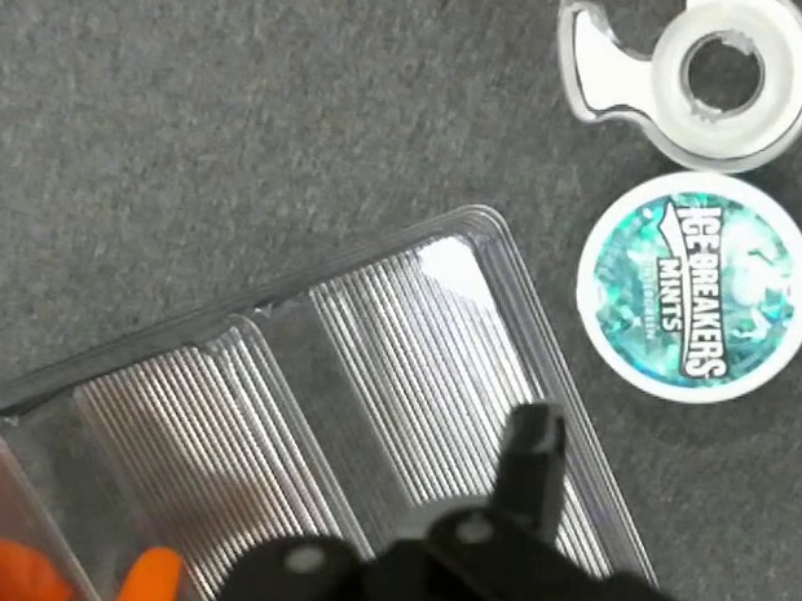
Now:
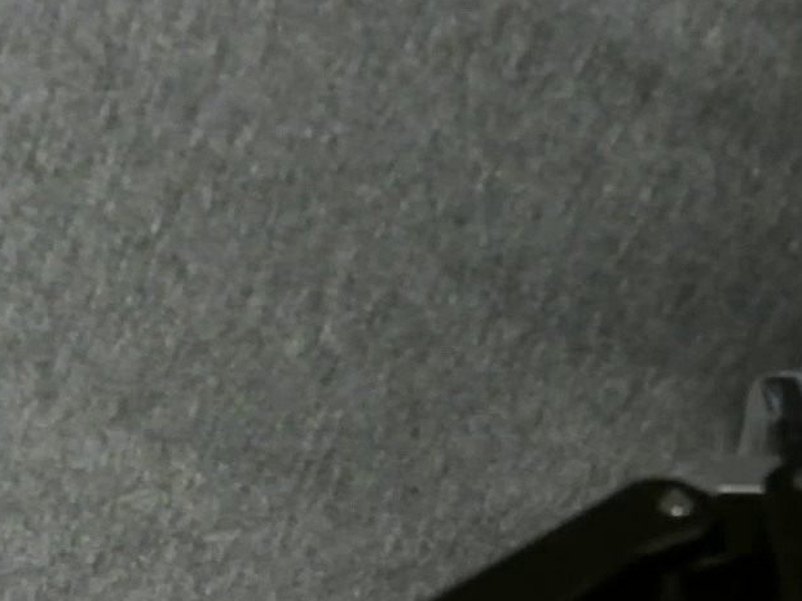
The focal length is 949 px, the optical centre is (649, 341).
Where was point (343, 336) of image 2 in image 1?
[269, 32]
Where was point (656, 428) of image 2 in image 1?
[437, 86]
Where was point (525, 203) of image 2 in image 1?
out of view
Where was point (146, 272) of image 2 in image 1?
out of view
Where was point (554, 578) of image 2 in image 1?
on the gripper
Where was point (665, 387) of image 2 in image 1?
[439, 60]
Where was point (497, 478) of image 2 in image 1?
[354, 118]
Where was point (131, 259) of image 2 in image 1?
out of view
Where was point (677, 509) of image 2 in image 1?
on the gripper
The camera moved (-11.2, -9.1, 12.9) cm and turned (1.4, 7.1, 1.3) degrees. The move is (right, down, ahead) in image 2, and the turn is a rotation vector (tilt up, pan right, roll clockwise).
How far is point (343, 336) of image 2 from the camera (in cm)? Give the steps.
Same point in image 1: (269, 32)
Lens distortion: small
With the camera's turn undone = (269, 32) rotated by (-1.4, -7.1, -1.3) degrees = (121, 50)
Shift in y = 50 - 336 = -286 px
Pixels from centre = 50 - 341 = -291 px
Depth = (focal length * move down - pixels from centre * move ahead) / shift = (949 * (-9.1) - (-291) * 12.9) / (-286) = (-8635.9 - (-3753.9)) / (-286) = -4882 / (-286) = 17.1 cm
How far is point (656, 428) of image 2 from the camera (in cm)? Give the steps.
Same point in image 1: (437, 86)
Lens distortion: small
With the camera's turn undone = (437, 86) rotated by (-1.4, -7.1, -1.3) degrees = (305, 108)
Shift in x = 305 - 656 = -351 px
Pixels from centre = 305 - 649 = -344 px
Depth = (focal length * move right - pixels from centre * move ahead) / shift = (949 * (-11.2) - (-344) * 12.9) / (-351) = (-10628.8 - (-4437.6)) / (-351) = -6191.2 / (-351) = 17.6 cm
